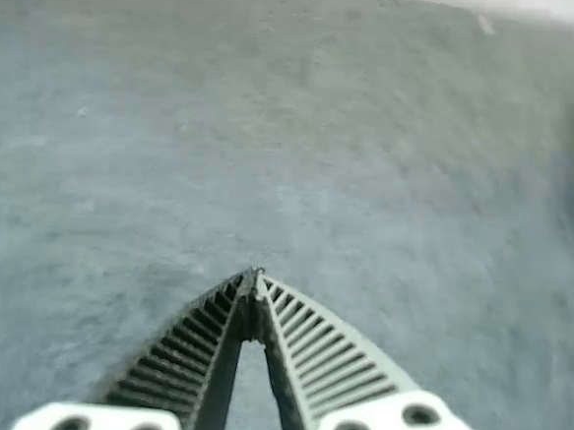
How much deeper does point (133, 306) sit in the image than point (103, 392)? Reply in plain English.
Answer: It's 11.0 centimetres deeper.
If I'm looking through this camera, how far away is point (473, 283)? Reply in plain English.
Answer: About 20.7 centimetres.
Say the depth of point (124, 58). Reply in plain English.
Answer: Roughly 31.0 centimetres.
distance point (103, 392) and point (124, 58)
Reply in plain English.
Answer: Just about 28.0 centimetres.
